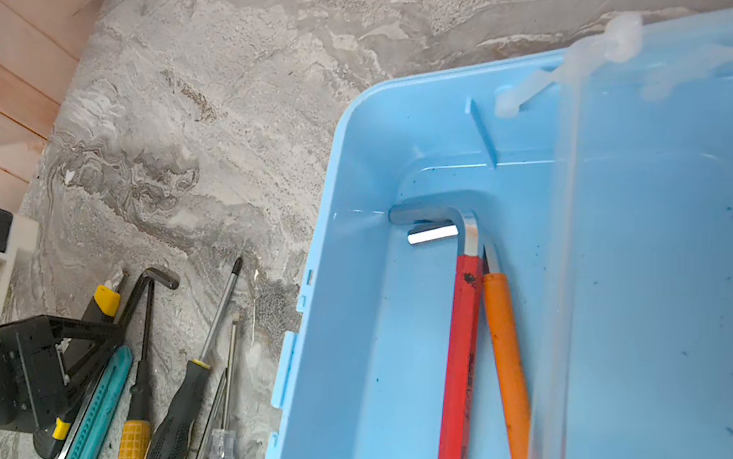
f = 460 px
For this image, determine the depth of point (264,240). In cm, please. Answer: 32.1
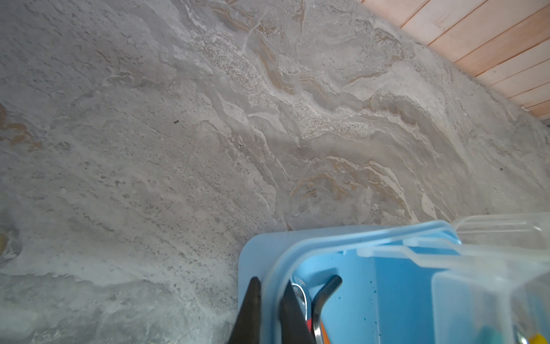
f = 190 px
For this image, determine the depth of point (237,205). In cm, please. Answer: 15.6
